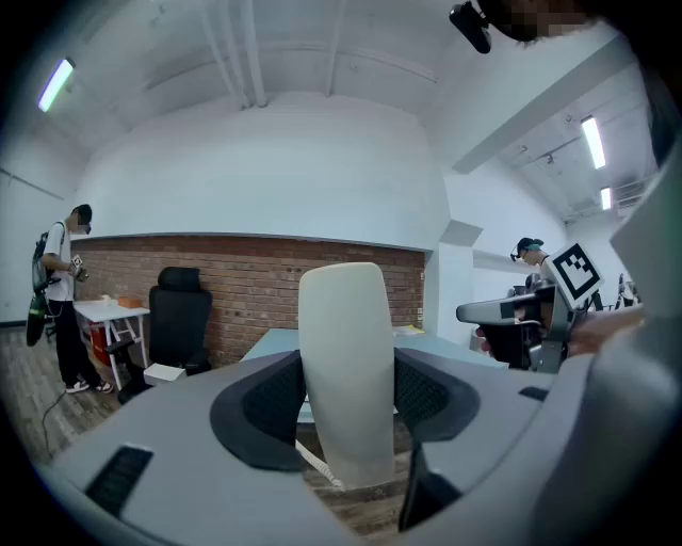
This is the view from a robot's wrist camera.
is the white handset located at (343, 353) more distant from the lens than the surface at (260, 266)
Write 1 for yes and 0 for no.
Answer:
0
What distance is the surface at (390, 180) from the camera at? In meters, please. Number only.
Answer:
1.201
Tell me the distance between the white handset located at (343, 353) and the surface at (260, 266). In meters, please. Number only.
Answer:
1.192
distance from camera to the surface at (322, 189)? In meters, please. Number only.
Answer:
1.098
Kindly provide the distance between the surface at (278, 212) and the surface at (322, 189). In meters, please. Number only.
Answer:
0.359
